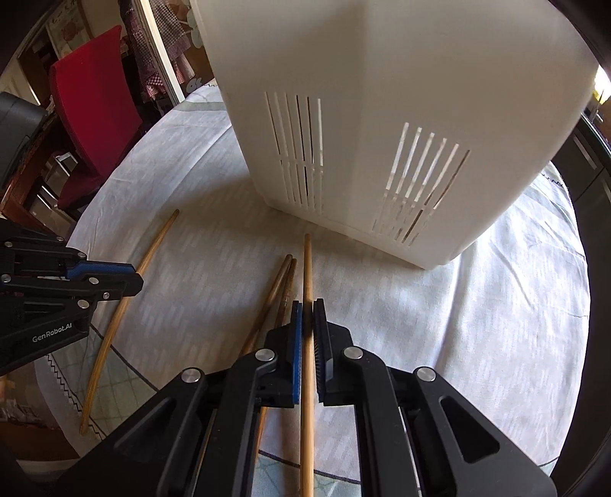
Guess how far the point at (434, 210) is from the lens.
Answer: 0.088 m
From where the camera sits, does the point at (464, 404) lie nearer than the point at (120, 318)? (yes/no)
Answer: Yes
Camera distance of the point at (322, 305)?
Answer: 0.111 m
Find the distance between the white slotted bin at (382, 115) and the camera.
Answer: 0.063 m
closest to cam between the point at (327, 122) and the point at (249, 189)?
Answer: The point at (327, 122)
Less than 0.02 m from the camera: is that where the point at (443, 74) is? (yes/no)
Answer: No
